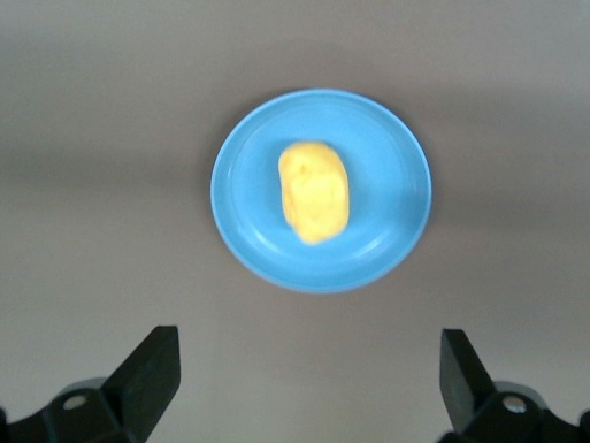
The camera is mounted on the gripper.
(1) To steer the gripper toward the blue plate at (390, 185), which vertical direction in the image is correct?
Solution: Up.
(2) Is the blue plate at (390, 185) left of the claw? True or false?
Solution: False.
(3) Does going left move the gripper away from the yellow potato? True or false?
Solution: False.
